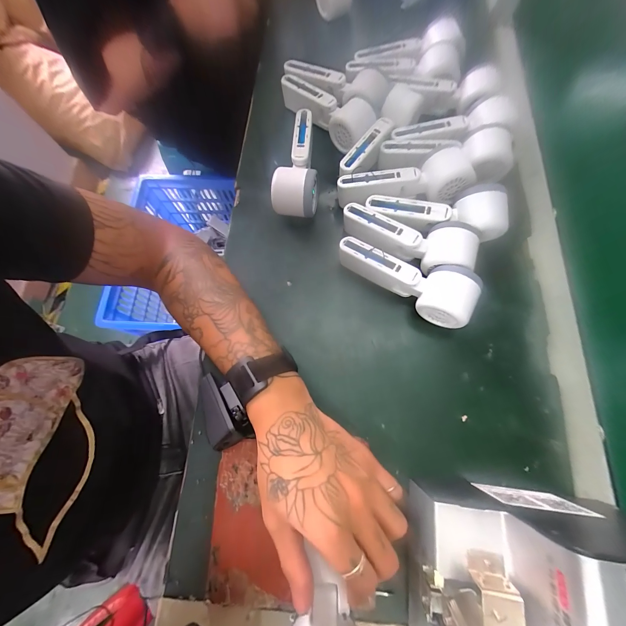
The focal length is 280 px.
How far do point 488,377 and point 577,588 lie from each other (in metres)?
0.193

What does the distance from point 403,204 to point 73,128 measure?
1.464m

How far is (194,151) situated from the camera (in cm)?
71.9

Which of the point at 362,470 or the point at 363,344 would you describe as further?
the point at 363,344

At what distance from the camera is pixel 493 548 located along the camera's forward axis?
0.211m

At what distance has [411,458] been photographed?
11.82 inches

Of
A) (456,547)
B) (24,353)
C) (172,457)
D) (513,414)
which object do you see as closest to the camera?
(456,547)

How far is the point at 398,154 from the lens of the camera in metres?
0.380

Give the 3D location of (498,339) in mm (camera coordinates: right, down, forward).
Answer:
(219, 31, 334)

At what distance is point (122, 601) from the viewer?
0.726 metres

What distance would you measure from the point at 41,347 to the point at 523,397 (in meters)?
0.484

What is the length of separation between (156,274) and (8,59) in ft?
5.041

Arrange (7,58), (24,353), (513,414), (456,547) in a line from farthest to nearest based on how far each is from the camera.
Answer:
(7,58), (513,414), (24,353), (456,547)

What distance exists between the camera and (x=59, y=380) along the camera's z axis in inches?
10.63

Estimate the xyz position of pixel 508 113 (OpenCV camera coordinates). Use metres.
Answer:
(0.256, -0.261, 0.369)

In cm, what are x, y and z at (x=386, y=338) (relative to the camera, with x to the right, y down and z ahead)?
(8.9, 3.1, 34.2)

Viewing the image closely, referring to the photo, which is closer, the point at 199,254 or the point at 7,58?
the point at 199,254

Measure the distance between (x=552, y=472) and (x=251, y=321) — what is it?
346 mm

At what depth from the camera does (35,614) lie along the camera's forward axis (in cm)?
89.4

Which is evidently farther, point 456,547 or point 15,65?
point 15,65

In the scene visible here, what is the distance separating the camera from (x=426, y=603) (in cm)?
21.7

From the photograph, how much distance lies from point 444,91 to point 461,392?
0.405 metres

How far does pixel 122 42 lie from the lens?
403mm
